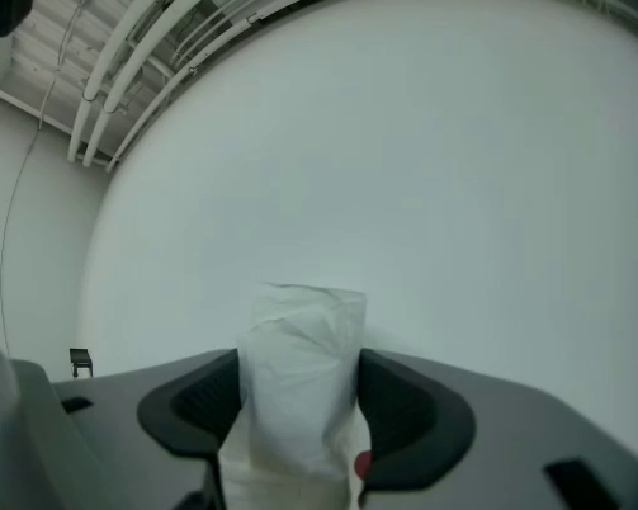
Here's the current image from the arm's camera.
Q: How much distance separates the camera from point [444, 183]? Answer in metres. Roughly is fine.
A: I'd estimate 0.14 metres.
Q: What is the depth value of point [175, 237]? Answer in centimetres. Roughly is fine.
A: It's roughly 28 centimetres from the lens.
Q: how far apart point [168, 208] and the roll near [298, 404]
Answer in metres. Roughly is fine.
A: Around 0.42 metres.
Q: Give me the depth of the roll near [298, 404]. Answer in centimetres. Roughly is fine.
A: Its depth is about 7 centimetres.
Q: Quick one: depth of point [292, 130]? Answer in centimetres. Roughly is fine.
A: It's 23 centimetres away.
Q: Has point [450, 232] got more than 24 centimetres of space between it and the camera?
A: No.
